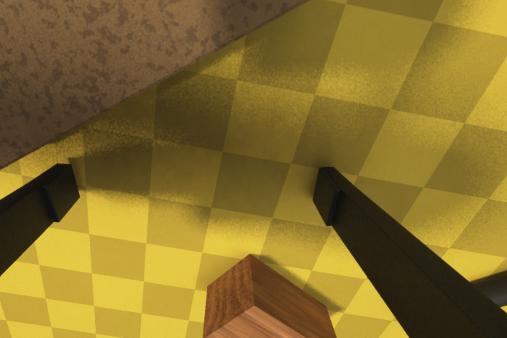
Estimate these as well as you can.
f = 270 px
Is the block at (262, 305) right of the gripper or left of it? right
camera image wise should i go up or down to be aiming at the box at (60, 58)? up
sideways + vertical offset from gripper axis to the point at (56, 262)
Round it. left 8 centimeters, down 6 centimeters
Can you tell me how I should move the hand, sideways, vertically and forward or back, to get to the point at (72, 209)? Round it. left 6 centimeters, down 2 centimeters, forward 1 centimeter
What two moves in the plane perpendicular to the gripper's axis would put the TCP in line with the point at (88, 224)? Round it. left 6 centimeters, down 3 centimeters
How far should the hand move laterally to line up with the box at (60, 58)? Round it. left 3 centimeters
